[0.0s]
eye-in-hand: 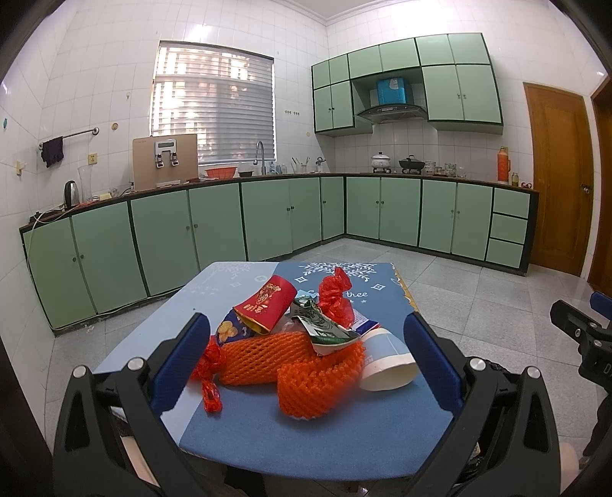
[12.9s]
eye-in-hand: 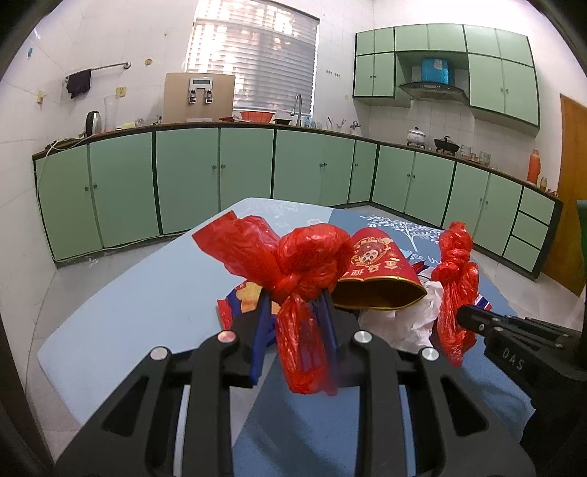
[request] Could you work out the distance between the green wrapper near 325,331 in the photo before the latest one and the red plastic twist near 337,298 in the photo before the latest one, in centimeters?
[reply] Around 11.0 centimetres.
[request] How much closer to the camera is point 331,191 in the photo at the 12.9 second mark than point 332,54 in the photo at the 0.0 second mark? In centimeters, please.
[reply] 63.6 centimetres.
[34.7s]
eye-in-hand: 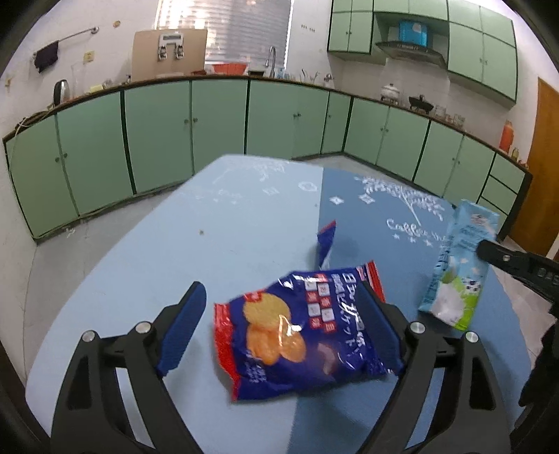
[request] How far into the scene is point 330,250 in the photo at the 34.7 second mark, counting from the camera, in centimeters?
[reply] Around 23.1 centimetres.
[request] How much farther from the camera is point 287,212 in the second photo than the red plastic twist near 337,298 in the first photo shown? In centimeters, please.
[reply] 12.3 centimetres.
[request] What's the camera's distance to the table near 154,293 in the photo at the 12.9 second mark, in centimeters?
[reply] Around 21.5 centimetres.
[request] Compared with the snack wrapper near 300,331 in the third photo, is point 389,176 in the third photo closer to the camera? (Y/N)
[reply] N.
